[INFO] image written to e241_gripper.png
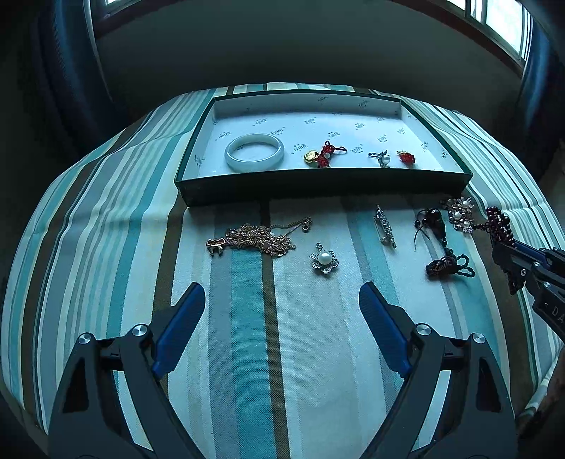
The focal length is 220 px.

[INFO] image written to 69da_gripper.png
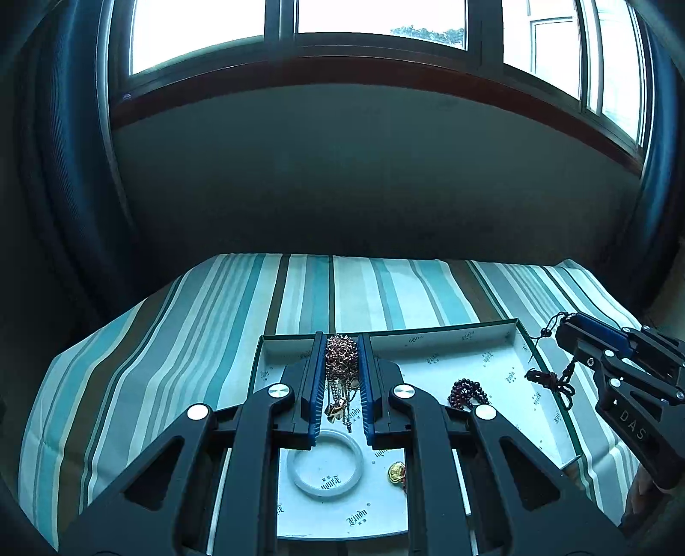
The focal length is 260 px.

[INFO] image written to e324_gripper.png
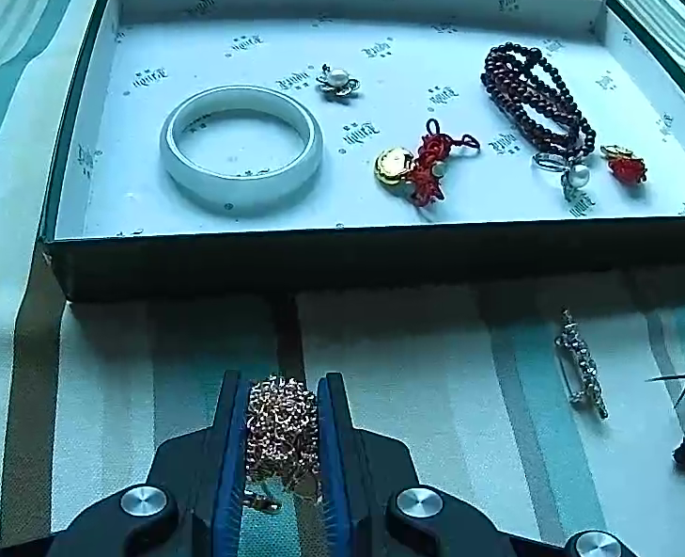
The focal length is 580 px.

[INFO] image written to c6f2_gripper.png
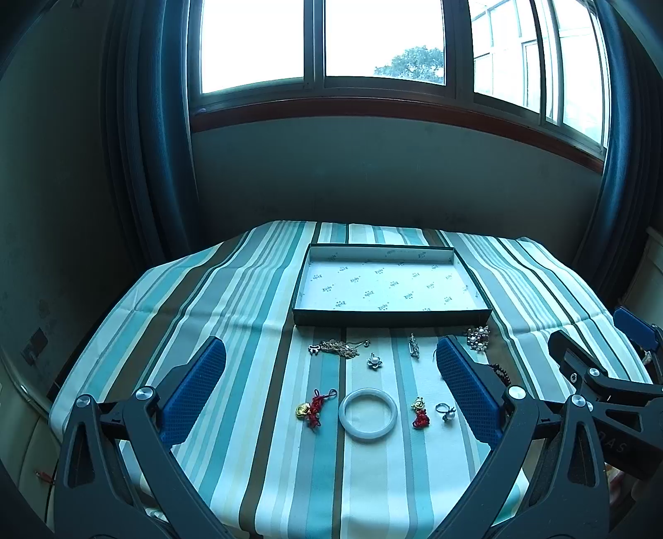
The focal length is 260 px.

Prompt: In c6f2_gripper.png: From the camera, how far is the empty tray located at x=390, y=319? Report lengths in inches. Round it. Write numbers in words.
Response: fifteen inches

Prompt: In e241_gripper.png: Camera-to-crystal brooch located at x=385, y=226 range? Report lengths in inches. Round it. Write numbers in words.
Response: seven inches

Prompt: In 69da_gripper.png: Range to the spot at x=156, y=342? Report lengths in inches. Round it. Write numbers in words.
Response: thirteen inches

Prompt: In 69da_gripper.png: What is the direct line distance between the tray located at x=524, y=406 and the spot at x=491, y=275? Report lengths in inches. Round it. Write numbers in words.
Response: twelve inches

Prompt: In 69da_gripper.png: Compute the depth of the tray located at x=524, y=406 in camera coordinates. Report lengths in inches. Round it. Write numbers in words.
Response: nine inches

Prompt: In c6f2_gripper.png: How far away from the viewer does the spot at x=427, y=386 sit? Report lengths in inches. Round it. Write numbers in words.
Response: twelve inches

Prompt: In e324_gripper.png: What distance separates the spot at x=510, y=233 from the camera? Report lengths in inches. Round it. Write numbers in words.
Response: eight inches

